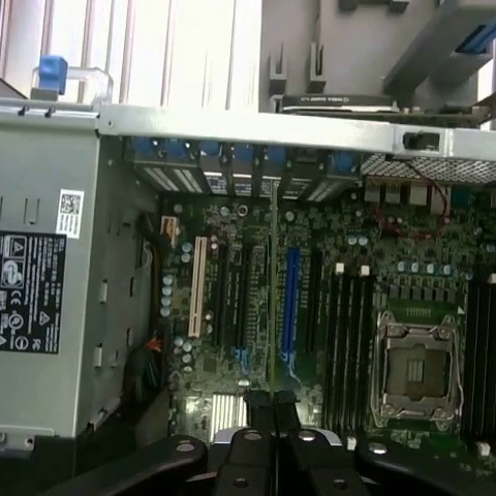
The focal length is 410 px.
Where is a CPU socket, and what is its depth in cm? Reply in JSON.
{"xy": [414, 355], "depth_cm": 35.9}
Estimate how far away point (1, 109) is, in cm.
21.6
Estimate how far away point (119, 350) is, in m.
0.284
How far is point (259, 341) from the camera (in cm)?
36.2
